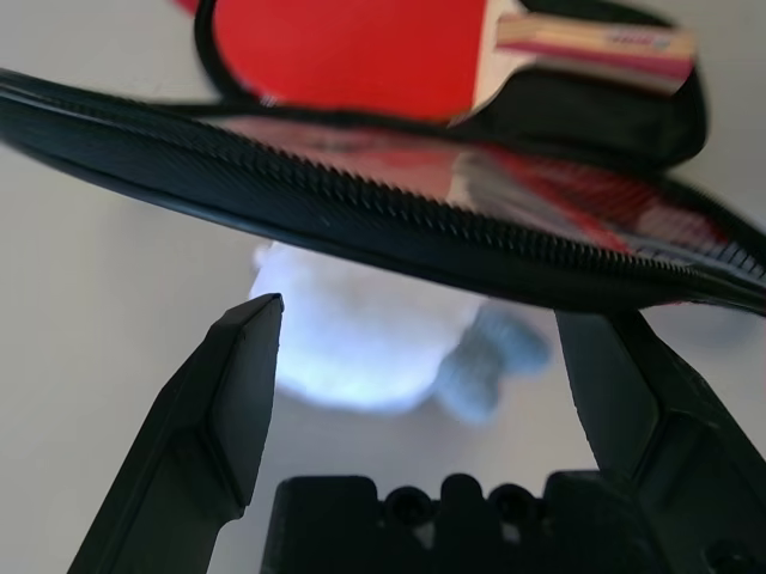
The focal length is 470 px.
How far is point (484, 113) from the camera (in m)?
0.238
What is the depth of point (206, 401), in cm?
7.9
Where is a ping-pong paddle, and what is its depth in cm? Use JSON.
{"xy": [429, 60], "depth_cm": 25.1}
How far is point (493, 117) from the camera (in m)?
0.236
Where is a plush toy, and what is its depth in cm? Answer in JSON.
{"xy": [378, 341], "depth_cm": 18.9}
